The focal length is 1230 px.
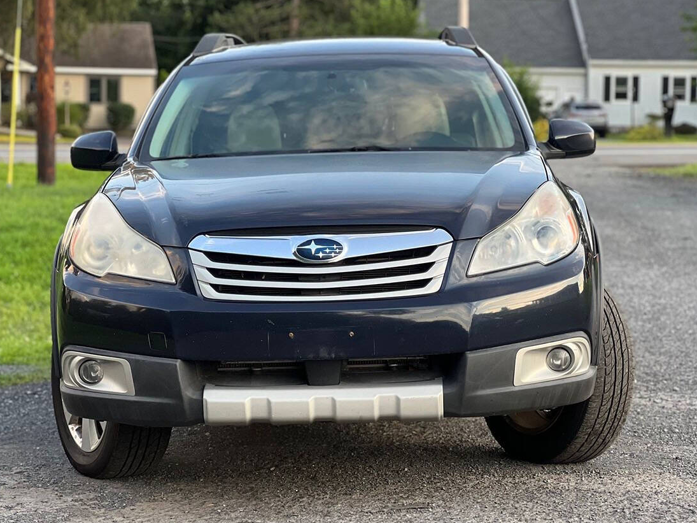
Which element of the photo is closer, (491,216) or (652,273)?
(491,216)

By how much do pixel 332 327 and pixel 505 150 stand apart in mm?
1465

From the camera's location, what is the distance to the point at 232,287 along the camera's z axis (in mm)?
3901

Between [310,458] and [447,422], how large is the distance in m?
0.80

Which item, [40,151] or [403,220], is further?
[40,151]

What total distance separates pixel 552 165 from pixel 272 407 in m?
22.2

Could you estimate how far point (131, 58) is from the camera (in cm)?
5661

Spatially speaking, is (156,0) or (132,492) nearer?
(132,492)

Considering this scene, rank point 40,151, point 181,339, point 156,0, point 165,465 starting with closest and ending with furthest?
point 181,339
point 165,465
point 40,151
point 156,0

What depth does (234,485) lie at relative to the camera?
4420 millimetres

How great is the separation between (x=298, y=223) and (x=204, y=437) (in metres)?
1.58

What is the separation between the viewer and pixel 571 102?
5155cm

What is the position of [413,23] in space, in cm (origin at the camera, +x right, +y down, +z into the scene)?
(243, -891, 4595)

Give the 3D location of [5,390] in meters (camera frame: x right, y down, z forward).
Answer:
(-1.75, 0.65, 6.28)

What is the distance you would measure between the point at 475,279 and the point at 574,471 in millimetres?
1028

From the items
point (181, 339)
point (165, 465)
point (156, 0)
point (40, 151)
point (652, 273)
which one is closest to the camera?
point (181, 339)

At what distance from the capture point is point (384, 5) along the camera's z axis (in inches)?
1821

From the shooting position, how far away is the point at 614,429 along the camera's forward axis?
14.5ft

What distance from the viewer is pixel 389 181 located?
4.28 m

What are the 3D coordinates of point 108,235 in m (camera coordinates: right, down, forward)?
(-0.81, -0.09, 4.15)

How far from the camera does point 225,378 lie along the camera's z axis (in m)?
4.01

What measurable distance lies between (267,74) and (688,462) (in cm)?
250

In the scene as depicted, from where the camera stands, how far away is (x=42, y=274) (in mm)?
10119
